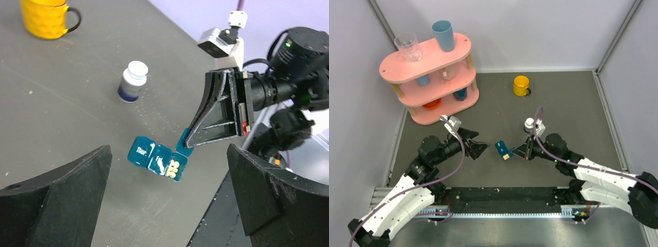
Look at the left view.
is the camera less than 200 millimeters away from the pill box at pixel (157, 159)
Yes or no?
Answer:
no
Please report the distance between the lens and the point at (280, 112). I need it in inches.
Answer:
18.3 inches
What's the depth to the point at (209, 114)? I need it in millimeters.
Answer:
293 millimeters
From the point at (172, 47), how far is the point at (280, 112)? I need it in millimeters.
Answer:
393 millimeters
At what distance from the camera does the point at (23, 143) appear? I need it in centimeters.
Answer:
32.7 centimeters
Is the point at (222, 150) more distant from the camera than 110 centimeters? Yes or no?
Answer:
no
